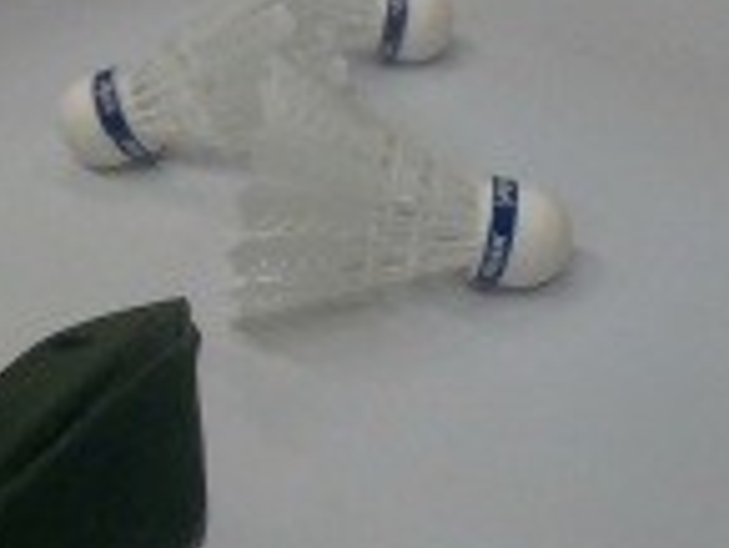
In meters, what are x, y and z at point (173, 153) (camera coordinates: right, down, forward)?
(-0.054, -0.035, 0.334)

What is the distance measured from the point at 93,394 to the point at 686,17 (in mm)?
341

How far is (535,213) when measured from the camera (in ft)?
0.843

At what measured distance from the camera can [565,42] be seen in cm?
37.1

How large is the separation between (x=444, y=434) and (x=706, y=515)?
5.9 cm

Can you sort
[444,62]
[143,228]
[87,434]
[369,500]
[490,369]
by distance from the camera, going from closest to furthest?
[87,434], [369,500], [490,369], [143,228], [444,62]

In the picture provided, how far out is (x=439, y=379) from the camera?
0.834ft

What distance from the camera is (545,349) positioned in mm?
259

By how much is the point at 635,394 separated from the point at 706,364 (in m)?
0.020

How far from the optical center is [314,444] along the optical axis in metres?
0.243

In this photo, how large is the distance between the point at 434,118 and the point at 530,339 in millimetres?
103

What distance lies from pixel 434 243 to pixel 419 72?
12.3 centimetres

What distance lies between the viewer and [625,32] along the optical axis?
1.223ft

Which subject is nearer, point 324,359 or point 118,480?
point 118,480

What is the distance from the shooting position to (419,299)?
0.276 metres

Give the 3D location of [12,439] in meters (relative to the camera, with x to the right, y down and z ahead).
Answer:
(-0.022, 0.011, 0.073)

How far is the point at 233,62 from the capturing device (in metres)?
0.291

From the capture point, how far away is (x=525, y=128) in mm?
332

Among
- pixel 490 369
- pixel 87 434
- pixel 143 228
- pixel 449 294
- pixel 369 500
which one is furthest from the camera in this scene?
pixel 143 228

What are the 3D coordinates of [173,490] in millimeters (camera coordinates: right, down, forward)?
(-14, 17, 89)

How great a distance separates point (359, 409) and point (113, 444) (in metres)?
0.171

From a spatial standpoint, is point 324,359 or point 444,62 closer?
point 324,359

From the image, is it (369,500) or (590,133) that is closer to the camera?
(369,500)
